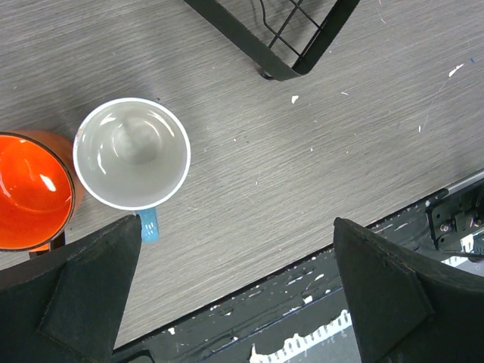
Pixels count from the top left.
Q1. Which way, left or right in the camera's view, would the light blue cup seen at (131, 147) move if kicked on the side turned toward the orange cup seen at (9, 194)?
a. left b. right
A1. b

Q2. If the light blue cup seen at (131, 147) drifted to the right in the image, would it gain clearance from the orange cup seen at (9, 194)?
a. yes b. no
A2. a

